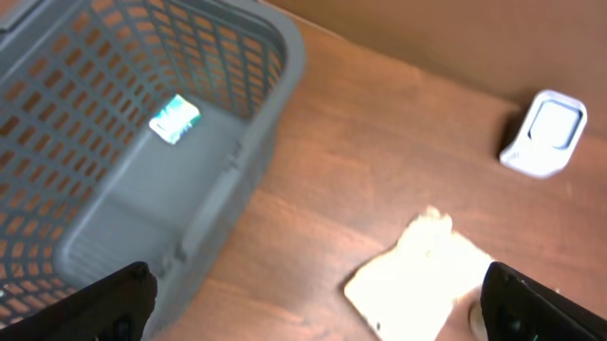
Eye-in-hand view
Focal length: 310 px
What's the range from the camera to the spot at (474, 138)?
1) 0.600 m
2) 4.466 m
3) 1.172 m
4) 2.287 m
1) 0.600 m
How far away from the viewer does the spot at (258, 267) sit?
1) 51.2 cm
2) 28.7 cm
1) 51.2 cm
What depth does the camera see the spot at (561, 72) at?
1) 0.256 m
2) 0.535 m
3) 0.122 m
2) 0.535 m
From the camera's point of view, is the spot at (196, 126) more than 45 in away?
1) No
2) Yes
1) No
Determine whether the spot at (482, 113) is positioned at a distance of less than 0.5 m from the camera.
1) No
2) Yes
1) No
